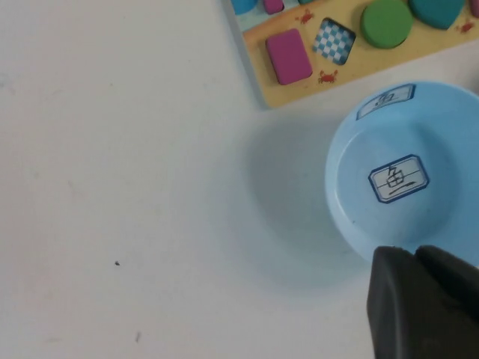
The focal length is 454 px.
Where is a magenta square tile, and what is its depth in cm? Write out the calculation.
Location: (289, 56)
Opposite edges: (280, 33), (296, 80)
Apparent size = √((296 − 280)² + (80 − 33)²) = 50 px
Actual size ≈ 3.3 cm
Distance from the camera = focal length × actual size ÷ apparent size = 454 × 3.3 ÷ 50 = 30.0 cm
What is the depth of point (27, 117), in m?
0.315
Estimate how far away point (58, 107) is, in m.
0.315
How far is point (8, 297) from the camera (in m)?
0.308
